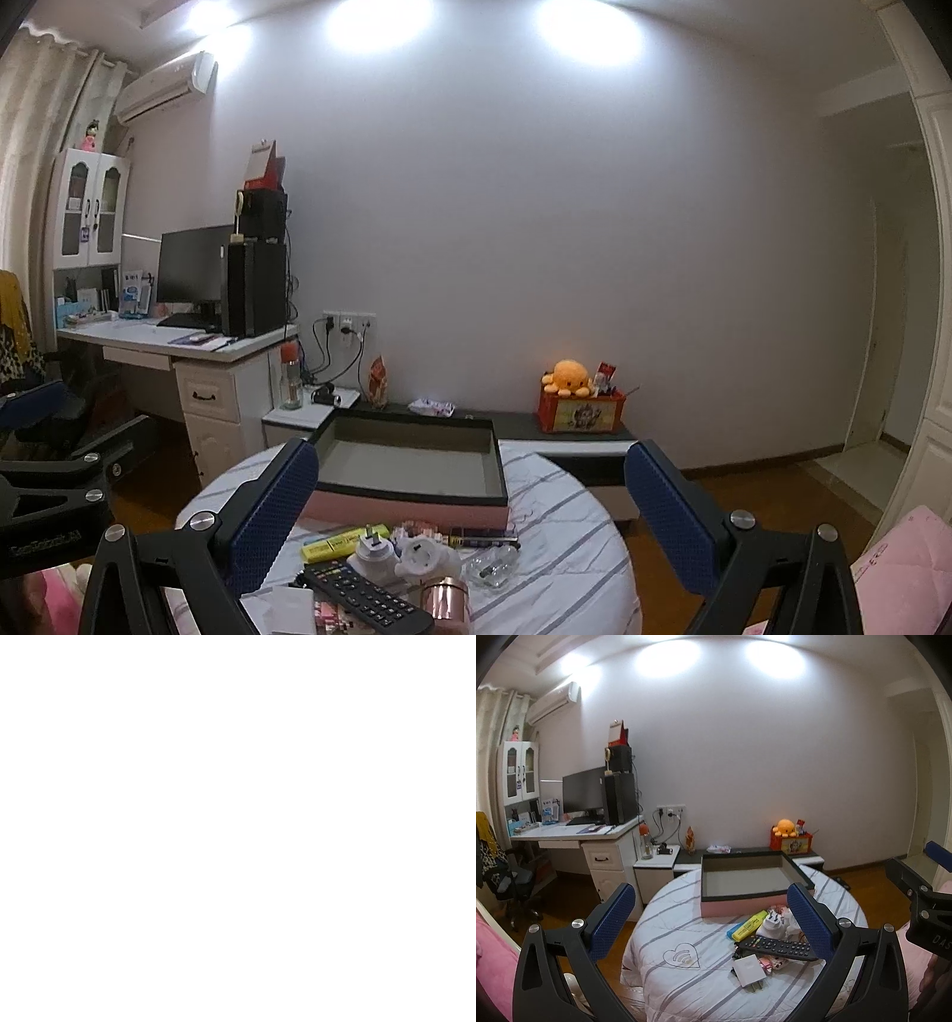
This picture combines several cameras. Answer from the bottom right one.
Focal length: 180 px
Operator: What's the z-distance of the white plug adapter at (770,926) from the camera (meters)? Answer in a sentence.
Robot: Measured from the camera, the white plug adapter at (770,926) is 0.30 metres away.
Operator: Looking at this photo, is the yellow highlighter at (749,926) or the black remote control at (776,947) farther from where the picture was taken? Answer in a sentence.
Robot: Depth comparison of the yellow highlighter at (749,926) and the black remote control at (776,947): the farther is the yellow highlighter.
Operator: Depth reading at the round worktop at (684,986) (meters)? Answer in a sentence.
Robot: The distance from the camera to the round worktop at (684,986) comes out to 0.21 metres.
